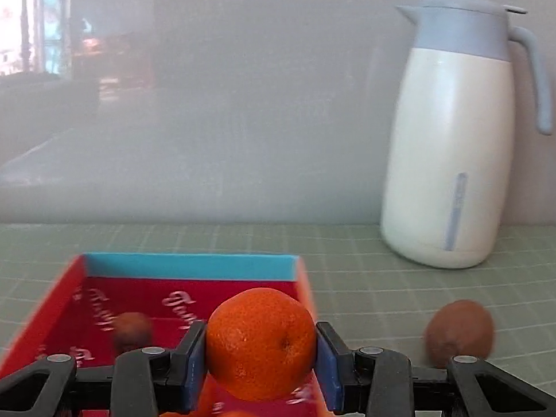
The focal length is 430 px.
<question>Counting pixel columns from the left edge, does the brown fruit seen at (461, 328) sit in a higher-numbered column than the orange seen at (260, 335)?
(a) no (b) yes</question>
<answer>b</answer>
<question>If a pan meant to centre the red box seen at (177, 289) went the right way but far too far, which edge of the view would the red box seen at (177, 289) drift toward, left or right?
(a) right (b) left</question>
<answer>a</answer>
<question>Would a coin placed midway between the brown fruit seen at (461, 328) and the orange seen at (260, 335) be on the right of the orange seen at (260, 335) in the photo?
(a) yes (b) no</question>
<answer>a</answer>
